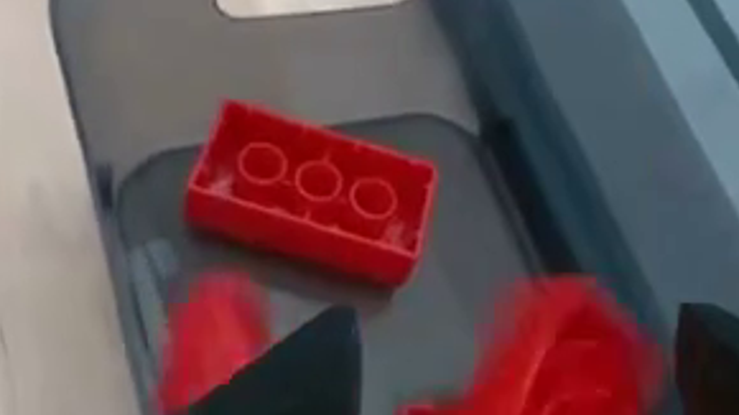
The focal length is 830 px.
pixel (617, 128) depth (from camera) = 21.7 cm.
depth of pixel (414, 154) = 26.1 cm.
depth reading for pixel (505, 82) = 24.3 cm.
pixel (380, 59) depth from viewpoint = 24.0 cm.
closer to viewer pixel (724, 329) vs pixel (166, 240) = Pixel (724, 329).
pixel (368, 85) z-depth = 24.5 cm.
pixel (617, 128) → pixel (505, 82) length = 4.0 cm.
